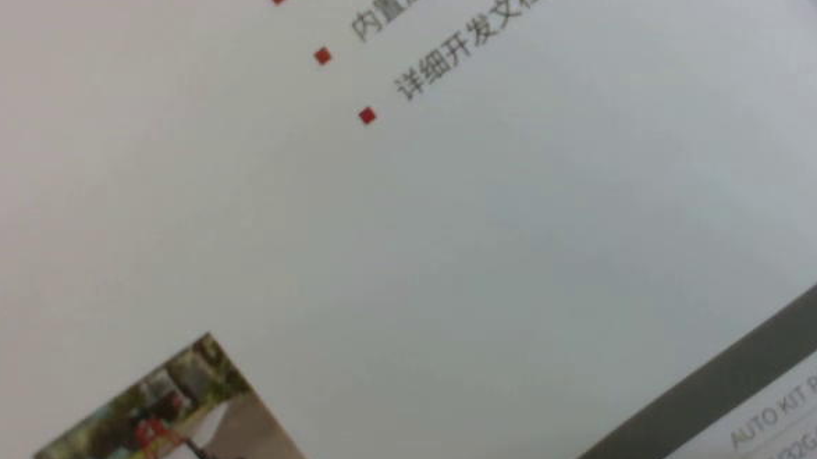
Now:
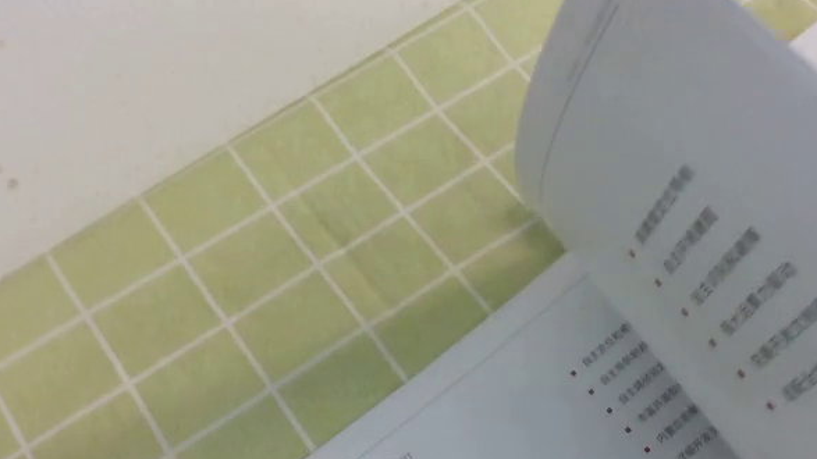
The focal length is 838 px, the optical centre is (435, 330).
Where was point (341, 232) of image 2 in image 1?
out of view
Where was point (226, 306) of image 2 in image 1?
out of view
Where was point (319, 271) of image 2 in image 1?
out of view
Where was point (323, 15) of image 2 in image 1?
out of view
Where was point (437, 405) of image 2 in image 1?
out of view
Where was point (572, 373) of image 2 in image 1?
out of view
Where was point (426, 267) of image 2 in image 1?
out of view
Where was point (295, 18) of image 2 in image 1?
out of view
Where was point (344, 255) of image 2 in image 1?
out of view
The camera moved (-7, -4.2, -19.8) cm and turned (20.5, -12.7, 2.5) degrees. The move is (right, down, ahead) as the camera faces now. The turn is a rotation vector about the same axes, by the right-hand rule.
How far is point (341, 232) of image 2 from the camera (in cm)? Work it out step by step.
Same point in image 1: out of view, so can't triangulate
Depth by eye ≈ 40.8 cm
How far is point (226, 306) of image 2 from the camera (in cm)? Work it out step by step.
Same point in image 1: out of view, so can't triangulate
Depth by eye ≈ 39.2 cm
